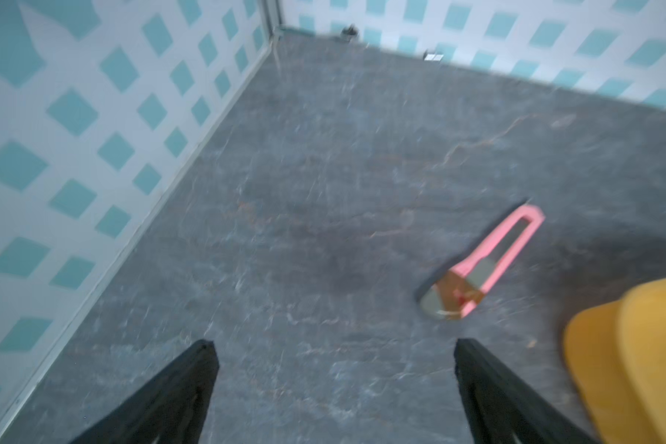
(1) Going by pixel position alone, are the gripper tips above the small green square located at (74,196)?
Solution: no
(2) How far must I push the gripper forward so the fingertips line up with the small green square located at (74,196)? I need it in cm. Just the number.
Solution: 16.9
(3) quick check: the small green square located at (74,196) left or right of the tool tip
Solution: left
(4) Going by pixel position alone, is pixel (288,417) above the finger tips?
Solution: no
